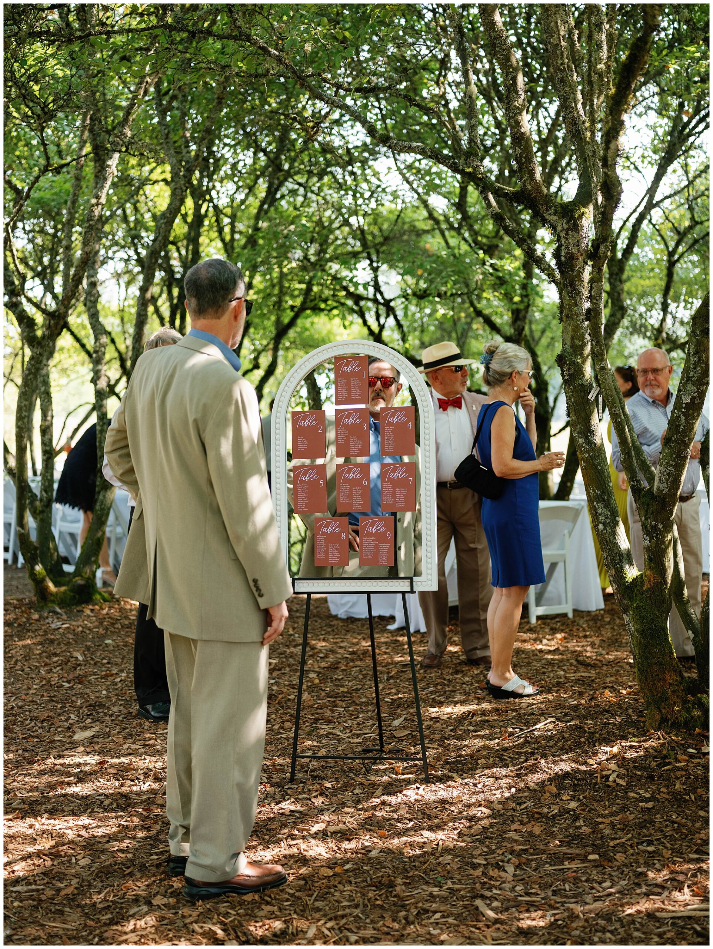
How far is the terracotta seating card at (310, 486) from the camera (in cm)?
386.3
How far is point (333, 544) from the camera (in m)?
3.861
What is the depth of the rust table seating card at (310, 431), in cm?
386.1
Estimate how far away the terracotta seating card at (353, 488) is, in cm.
384.2
